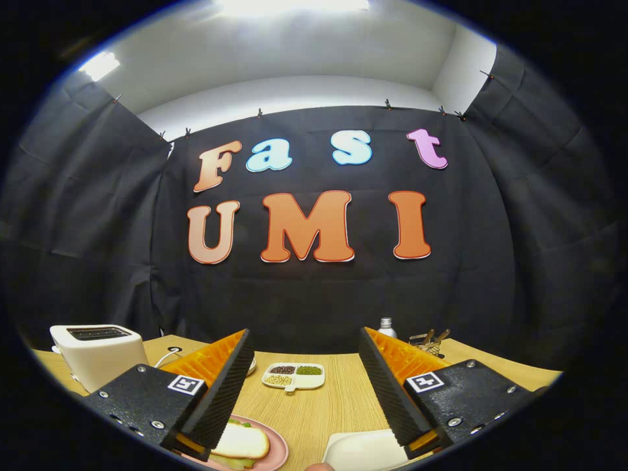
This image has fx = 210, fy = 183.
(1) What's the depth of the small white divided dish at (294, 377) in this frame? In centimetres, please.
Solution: The camera is 42.5 cm from the small white divided dish at (294, 377).
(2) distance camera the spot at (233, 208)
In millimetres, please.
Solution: Somewhere near 928 mm.
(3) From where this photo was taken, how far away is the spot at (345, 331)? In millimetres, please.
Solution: It's roughly 731 mm from the lens.
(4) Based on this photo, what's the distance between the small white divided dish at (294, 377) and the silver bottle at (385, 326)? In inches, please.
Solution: About 10.8 in.
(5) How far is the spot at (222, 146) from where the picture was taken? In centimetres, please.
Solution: I'd say 107.1 cm.
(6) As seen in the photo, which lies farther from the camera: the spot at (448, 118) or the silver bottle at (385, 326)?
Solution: the spot at (448, 118)
